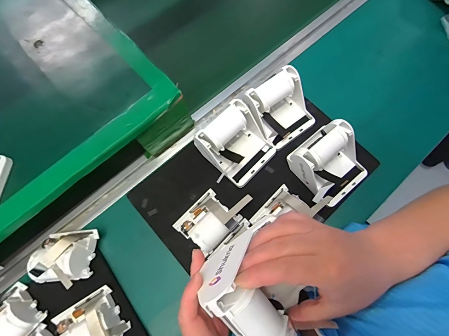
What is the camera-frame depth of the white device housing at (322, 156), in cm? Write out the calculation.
Edges: (296, 177), (353, 129)
True size across the view ≈ 11.4 cm
Size in pixels = √((353 - 296)² + (177 - 129)²) = 75 px
Focal length ≈ 270 px
Depth = focal length × true size / size in pixels = 270 × 11.4 / 75 = 41.0 cm
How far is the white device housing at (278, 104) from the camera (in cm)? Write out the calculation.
Edges: (264, 81), (300, 134)
True size across the view ≈ 10.6 cm
Size in pixels = √((300 - 264)² + (134 - 81)²) = 64 px
Depth = focal length × true size / size in pixels = 270 × 10.6 / 64 = 44.7 cm
